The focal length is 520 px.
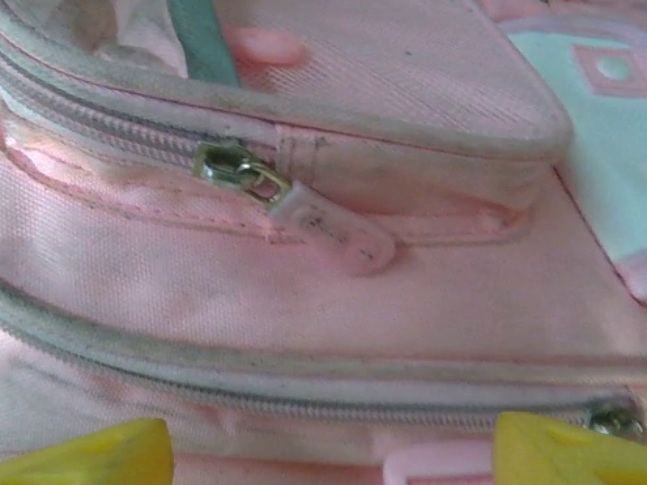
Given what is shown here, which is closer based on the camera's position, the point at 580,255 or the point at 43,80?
the point at 43,80

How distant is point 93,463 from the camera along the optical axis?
0.073 meters

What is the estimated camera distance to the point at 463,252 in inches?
5.25

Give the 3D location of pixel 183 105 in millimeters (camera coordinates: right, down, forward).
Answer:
(-26, -25, 95)

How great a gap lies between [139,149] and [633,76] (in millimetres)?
176

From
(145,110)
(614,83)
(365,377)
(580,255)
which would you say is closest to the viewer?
(145,110)

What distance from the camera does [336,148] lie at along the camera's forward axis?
101mm

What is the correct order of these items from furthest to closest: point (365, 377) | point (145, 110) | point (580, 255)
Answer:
point (580, 255), point (365, 377), point (145, 110)

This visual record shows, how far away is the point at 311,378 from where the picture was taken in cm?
11.4

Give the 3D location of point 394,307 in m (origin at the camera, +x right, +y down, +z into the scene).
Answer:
(0.017, 0.016, 0.124)

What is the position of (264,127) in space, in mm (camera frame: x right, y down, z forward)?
(-11, -22, 98)

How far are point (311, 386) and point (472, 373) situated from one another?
1.50 inches

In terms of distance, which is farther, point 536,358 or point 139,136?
point 536,358

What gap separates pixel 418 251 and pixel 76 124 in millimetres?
82

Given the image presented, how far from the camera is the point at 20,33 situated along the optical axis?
95 mm

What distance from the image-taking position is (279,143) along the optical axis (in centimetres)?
9.9

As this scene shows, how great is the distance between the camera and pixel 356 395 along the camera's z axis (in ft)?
0.380

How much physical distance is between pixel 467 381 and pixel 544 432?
0.137ft

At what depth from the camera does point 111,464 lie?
0.072m

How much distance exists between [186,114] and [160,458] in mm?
62

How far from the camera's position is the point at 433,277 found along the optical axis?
12.9 cm
